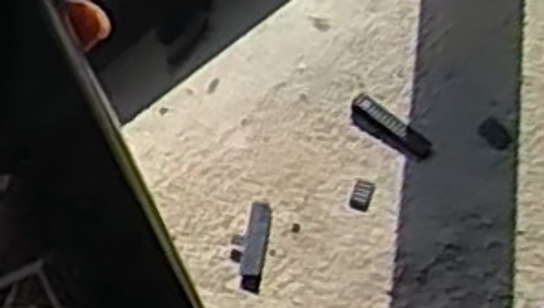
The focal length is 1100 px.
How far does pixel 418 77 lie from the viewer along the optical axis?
0.470 meters

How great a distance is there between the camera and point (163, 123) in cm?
45.4

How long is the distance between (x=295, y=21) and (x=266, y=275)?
0.411 ft

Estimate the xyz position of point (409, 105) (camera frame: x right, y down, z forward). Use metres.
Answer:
(0.057, -0.020, 0.462)

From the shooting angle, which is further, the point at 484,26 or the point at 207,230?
the point at 484,26

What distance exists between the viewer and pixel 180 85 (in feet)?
1.530

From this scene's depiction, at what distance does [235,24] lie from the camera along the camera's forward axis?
483mm

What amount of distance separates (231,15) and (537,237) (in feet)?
0.535

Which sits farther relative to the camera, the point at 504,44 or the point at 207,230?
the point at 504,44

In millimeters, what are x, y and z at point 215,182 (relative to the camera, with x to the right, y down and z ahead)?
(-23, 11, 440)

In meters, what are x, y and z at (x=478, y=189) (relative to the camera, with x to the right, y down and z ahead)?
(0.082, 0.014, 0.438)

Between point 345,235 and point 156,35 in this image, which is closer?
point 345,235

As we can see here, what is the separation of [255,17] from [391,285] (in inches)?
5.54

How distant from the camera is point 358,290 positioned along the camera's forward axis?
41.4cm

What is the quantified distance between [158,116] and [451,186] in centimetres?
12.3

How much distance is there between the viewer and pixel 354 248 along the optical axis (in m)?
0.424

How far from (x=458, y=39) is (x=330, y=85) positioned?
61 mm

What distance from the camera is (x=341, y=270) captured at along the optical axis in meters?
0.419

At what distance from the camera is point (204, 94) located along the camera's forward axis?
464 millimetres

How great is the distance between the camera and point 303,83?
467mm

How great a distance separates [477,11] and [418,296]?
0.465 feet
